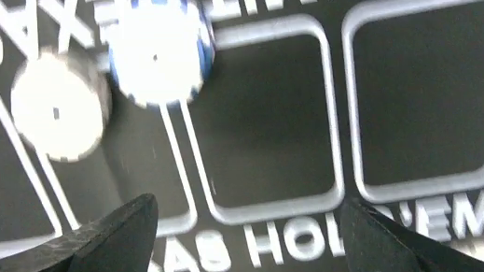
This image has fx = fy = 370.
1. Quick one: lateral offset from the jaws to the blue-and-white chip at (161, 39)?
left by 35 millimetres
2. Estimate the distance from the camera to the blue-and-white chip at (161, 39).
146 millimetres
3. How far ahead along the tool axis is the grey-and-white poker chip at (60, 91) from the TCP?
39 millimetres
4. Should the end effector go left or right so it's aligned with the grey-and-white poker chip at (60, 91)?
left
